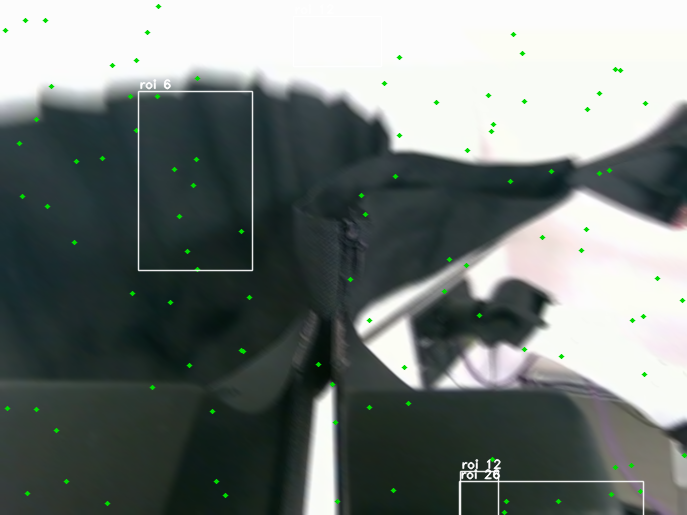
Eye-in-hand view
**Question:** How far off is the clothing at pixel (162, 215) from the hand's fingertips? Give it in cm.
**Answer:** 20.1 centimeters.

